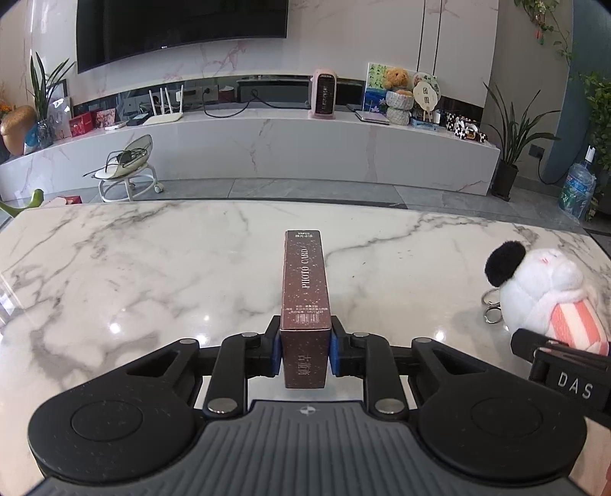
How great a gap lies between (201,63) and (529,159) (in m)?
2.264

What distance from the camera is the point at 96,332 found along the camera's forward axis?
18.5 centimetres

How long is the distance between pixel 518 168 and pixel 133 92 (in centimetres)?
260.2

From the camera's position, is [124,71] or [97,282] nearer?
[97,282]

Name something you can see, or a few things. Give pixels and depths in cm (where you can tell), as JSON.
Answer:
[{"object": "wall-mounted television", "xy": [179, 27], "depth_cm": 94.6}, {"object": "panda", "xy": [550, 282], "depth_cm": 13.4}, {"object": "long white marble-look console", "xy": [267, 149], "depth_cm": 125.8}, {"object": "metal key ring", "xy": [492, 309]}]

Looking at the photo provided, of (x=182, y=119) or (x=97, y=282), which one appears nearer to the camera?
(x=97, y=282)

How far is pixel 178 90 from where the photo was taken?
121.6 centimetres

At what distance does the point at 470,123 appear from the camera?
127.2cm

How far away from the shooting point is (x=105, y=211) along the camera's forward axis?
32.8cm

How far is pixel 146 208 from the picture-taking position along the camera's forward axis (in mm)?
337

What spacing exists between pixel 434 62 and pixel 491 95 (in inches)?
15.98

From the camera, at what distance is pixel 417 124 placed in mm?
1272

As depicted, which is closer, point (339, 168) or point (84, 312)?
point (84, 312)

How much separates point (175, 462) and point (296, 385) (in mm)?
99

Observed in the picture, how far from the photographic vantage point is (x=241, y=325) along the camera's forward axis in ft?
0.688

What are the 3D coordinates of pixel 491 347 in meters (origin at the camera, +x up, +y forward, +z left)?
(-0.079, 0.197, -0.157)

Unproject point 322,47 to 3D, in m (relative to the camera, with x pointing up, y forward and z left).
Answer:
(1.054, 1.166, -0.076)

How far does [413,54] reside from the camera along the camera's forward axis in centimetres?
116.8
